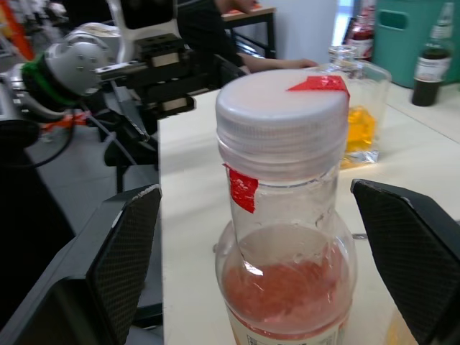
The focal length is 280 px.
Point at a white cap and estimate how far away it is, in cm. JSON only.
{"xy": [278, 133], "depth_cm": 6.6}
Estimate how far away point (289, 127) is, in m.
0.07
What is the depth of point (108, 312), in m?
0.06
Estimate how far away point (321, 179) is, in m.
0.08
